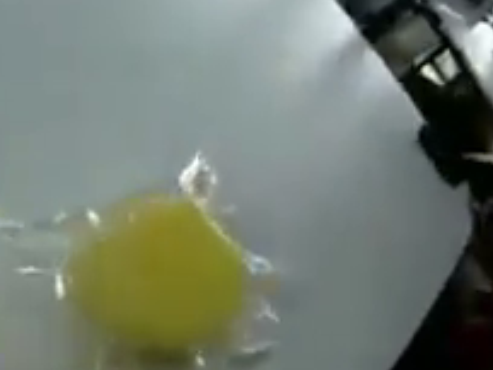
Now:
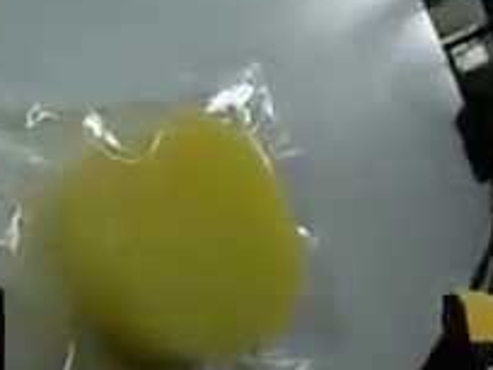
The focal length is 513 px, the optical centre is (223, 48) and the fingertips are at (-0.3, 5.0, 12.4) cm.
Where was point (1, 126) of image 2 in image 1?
[40, 227]
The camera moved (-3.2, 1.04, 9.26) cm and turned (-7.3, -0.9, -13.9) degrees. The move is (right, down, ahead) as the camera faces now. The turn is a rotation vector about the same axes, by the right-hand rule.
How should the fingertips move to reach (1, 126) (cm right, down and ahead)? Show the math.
Match in image 1: (40, 227)
Lens distortion: too large to triangulate
Estimated depth ≈ 14.5 cm
Right of the camera ≈ -6.8 cm
Down from the camera ≈ 2.4 cm
From the fingertips = (right, down, depth) - fingertips = (-6.8, 2.4, 14.5) - (-0.3, 5.0, 12.4) = (-6.5, -2.6, 2.1) cm
Is that point where the fingertips would close? no
